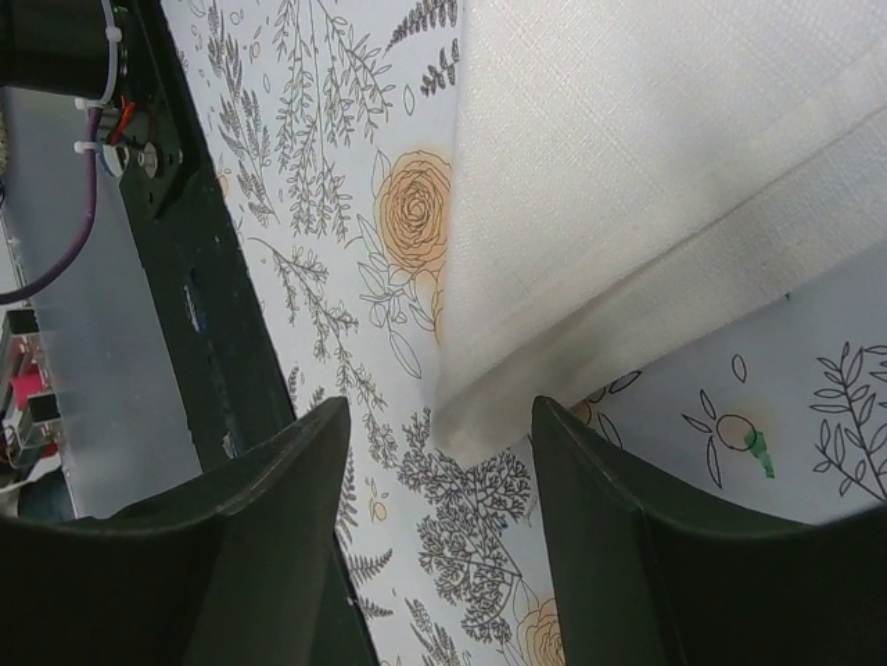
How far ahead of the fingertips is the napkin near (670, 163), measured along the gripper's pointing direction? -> The napkin near (670, 163) is 2.5cm ahead.
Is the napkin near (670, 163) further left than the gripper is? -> No
